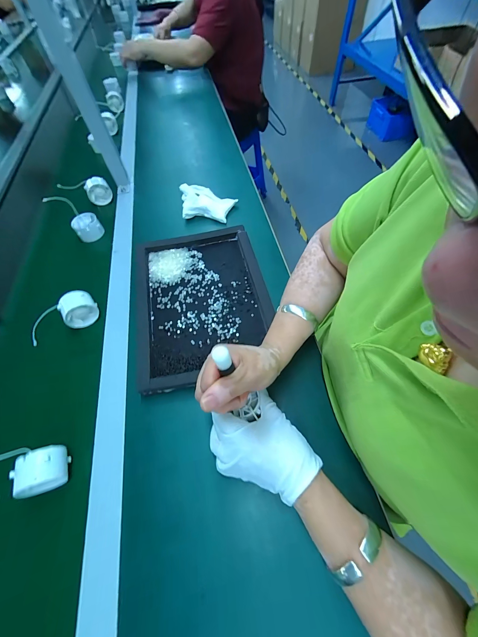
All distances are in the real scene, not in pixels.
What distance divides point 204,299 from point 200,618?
41.9cm

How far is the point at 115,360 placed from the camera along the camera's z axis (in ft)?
1.461

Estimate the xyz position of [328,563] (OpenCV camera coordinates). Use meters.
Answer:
(0.083, 0.229, 0.232)

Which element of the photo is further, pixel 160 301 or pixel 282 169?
pixel 282 169

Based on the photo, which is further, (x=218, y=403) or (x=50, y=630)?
(x=50, y=630)

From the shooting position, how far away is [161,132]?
0.791 metres

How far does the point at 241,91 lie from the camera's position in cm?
111.5

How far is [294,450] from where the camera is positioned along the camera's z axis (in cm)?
26.4

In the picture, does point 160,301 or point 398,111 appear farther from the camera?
point 398,111

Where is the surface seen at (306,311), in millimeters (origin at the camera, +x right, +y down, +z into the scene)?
(91, -9, 337)

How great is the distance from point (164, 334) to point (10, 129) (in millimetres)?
1736

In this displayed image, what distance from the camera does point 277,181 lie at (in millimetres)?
1854

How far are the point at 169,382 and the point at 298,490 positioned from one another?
201mm

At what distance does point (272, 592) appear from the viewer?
326mm

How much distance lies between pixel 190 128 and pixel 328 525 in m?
1.012

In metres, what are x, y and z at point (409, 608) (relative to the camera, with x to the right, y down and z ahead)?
(0.138, 0.235, 0.201)

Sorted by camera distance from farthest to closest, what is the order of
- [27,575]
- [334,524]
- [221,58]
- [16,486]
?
[221,58], [27,575], [16,486], [334,524]

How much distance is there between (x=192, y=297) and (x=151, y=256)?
0.446 ft

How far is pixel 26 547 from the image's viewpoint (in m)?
0.386

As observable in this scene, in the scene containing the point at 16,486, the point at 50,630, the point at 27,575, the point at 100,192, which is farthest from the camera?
the point at 100,192

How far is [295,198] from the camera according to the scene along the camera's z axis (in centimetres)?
179.4

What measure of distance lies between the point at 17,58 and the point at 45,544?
244.0cm

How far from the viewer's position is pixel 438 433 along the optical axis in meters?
0.165
